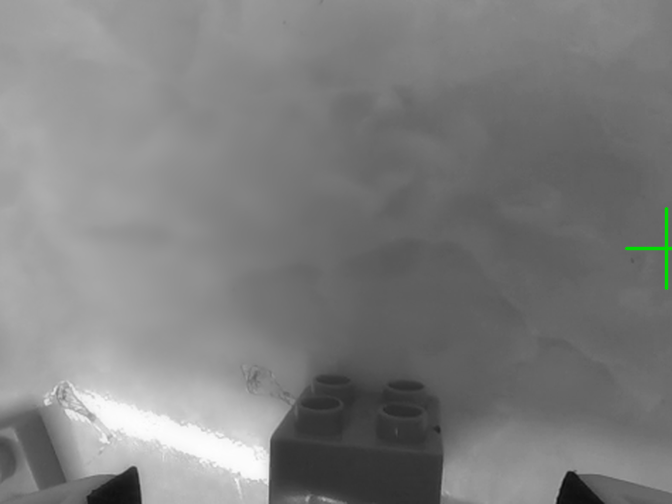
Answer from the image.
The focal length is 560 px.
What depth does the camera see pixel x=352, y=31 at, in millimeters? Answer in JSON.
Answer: {"answer_mm": 125}
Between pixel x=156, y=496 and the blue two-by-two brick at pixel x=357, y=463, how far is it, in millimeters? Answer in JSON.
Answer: {"answer_mm": 69}
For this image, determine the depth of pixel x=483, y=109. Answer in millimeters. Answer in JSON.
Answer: {"answer_mm": 122}
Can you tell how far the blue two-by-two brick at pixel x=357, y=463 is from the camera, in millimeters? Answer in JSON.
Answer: {"answer_mm": 98}
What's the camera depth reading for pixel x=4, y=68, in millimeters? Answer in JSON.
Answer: {"answer_mm": 138}
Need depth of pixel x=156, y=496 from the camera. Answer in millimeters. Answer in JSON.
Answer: {"answer_mm": 139}
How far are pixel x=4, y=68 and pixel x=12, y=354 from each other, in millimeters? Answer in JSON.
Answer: {"answer_mm": 71}
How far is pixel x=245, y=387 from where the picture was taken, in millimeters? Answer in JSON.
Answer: {"answer_mm": 134}
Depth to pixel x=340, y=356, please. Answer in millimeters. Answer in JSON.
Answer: {"answer_mm": 130}
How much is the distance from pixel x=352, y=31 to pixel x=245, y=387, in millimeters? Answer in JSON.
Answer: {"answer_mm": 85}
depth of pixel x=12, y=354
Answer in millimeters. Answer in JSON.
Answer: {"answer_mm": 143}
